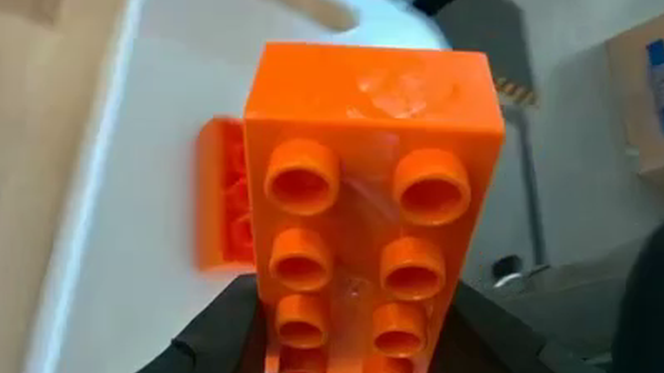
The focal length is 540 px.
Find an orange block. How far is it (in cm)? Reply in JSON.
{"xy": [376, 122], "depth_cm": 6.6}
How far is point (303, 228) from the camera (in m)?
0.077
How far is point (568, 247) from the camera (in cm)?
202.2
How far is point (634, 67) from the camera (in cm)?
262.7
